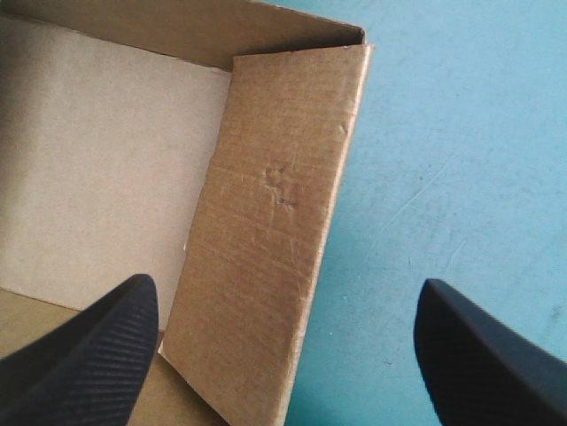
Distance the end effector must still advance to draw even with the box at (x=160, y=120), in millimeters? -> ~183 mm
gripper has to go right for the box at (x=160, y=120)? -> no
